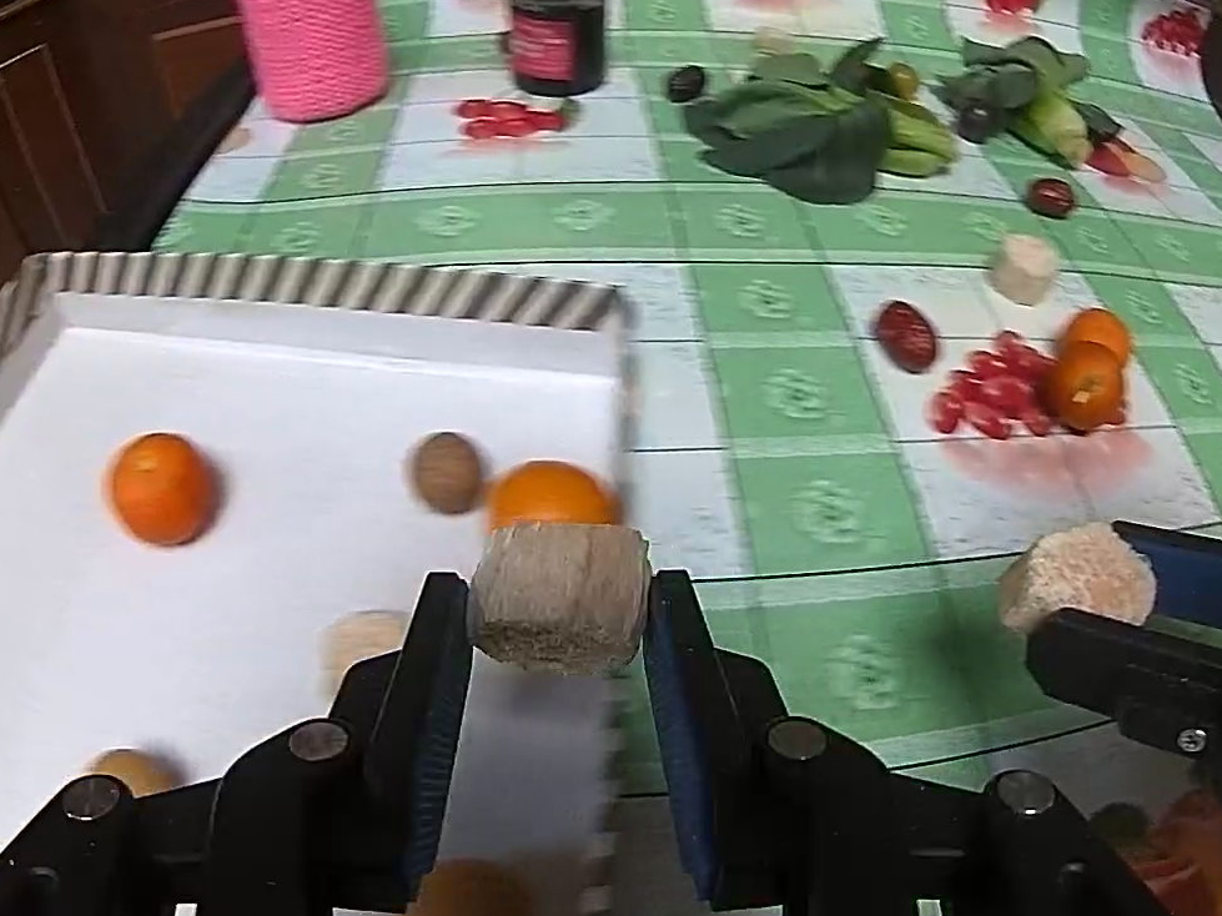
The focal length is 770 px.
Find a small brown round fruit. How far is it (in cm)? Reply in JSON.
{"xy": [449, 474], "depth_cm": 20.4}
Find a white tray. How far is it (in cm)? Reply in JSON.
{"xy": [13, 638], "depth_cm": 17.5}
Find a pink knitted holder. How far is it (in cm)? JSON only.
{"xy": [311, 8], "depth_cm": 34.7}
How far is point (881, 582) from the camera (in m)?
0.200
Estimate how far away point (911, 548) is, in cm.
20.6
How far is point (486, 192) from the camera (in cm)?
33.7
